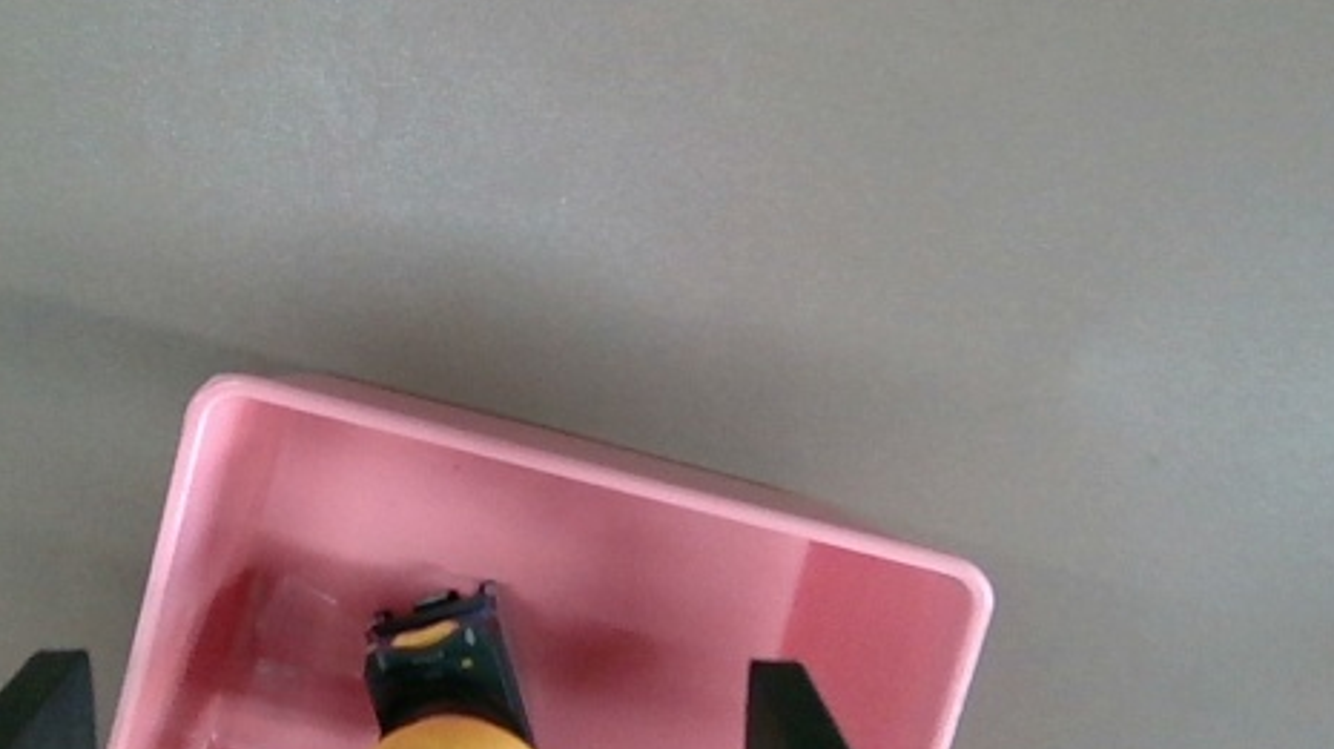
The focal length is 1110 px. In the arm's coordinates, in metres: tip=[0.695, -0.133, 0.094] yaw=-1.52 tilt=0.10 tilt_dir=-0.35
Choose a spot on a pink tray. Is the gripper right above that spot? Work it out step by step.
Pink tray: pixel (328, 500)
Spot straight below the gripper: (437, 531)
Gap right in the image: about -0.025 m
Gap up in the image: about 0.007 m
Image right, in the arm's axes = (cos(yaw), sin(yaw)) = (cos(-1.52), sin(-1.52)) = (0.051, -0.999)
Image up, in the arm's axes = (-sin(yaw), cos(yaw)) = (0.999, 0.051)
Move = gap right * image right + gap up * image up = -0.025 * (0.051, -0.999) + 0.007 * (0.999, 0.051) = (0.006, 0.025) m
Goal = tip + move = (0.695, -0.133) + (0.006, 0.025) = (0.701, -0.108) m
Distance to move = sqrt(0.006^2 + 0.025^2) = 0.026 m
Lined up (within 0.02 m)? 0.026 >= 0.02, so no
